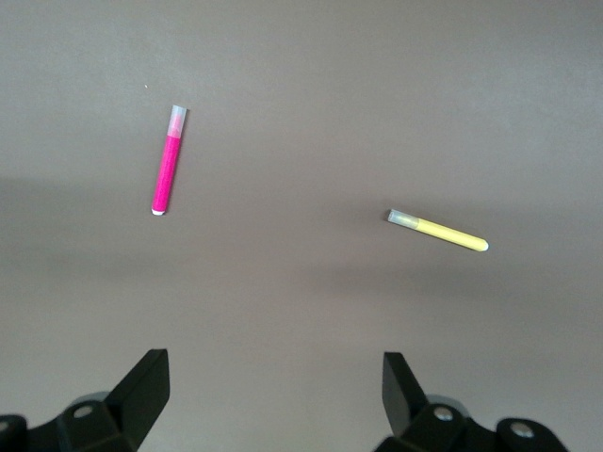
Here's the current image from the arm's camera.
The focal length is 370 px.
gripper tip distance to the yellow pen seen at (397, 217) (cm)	32.6
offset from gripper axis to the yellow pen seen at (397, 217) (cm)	13.0 to the right, 3.9 up
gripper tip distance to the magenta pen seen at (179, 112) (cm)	35.2
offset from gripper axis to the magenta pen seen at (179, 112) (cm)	13.2 to the left, 16.3 up
